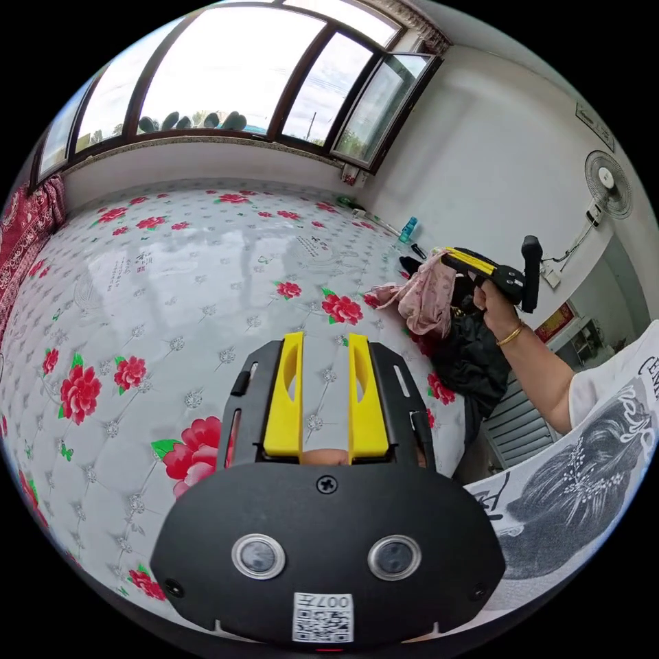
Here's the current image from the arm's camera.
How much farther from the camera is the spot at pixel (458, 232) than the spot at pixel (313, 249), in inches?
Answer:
17.4 inches.
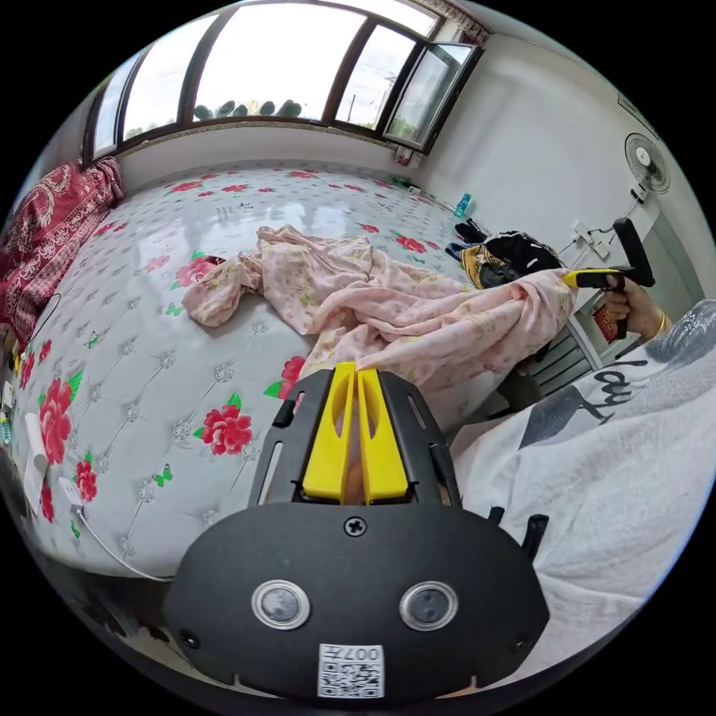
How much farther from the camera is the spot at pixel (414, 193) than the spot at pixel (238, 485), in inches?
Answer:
55.2 inches.
